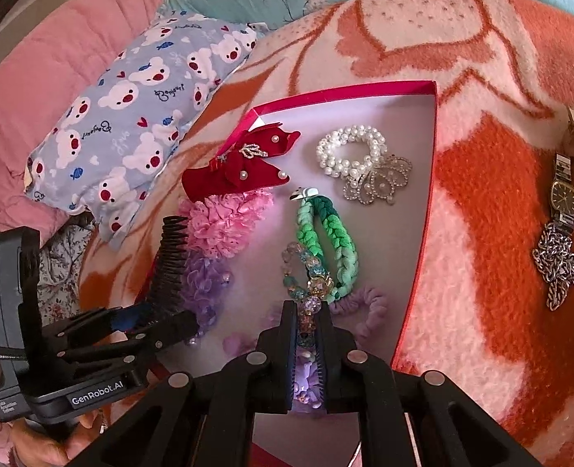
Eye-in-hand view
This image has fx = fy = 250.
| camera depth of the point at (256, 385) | 2.7 inches |
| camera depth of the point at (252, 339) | 5.9 inches |
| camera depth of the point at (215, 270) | 7.0 inches |
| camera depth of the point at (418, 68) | 8.4 inches |
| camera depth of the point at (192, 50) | 14.8 inches |
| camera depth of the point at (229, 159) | 8.1 inches |
